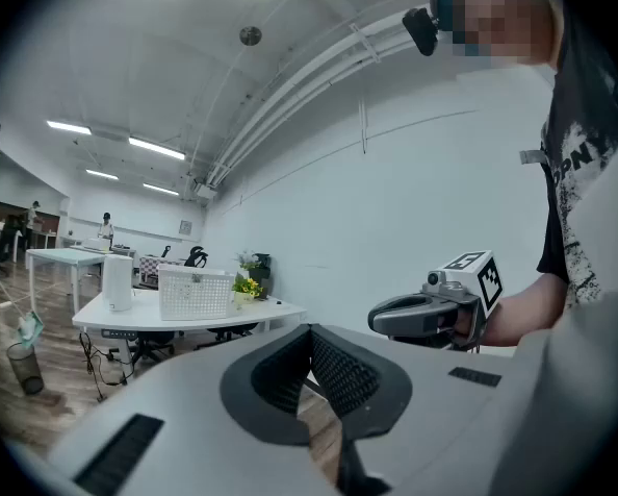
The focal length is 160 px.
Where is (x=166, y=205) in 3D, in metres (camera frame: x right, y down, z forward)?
(-5.311, -1.579, 4.576)

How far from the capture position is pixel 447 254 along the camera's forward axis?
2.275 ft

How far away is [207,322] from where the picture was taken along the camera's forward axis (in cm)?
59.0

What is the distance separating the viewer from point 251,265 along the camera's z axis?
1.15 m

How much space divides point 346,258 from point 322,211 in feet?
1.66

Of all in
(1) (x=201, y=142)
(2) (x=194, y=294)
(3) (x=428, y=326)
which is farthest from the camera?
(1) (x=201, y=142)

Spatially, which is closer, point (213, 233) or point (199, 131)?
point (199, 131)

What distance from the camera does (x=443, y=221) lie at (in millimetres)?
726

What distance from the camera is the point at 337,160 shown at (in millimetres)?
1337

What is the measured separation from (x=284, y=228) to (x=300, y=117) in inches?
70.31

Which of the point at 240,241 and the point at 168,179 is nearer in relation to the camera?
the point at 240,241

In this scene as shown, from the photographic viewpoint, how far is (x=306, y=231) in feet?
4.85

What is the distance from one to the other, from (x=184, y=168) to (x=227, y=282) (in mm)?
5260

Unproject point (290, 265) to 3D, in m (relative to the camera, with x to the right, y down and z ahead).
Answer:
(-0.184, 0.174, 1.565)

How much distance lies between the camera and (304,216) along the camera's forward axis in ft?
5.03

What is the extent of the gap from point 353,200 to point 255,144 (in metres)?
1.87

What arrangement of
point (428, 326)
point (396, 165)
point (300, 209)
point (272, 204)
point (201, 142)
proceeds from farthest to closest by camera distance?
point (201, 142) → point (272, 204) → point (300, 209) → point (396, 165) → point (428, 326)

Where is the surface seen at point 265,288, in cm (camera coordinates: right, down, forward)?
(-34.2, 31.9, 120.0)

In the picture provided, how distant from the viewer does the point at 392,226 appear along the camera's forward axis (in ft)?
3.08

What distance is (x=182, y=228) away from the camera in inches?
200.19

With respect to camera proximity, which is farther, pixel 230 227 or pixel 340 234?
pixel 230 227

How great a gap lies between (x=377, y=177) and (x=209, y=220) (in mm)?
5589

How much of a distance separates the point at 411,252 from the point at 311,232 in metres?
0.85
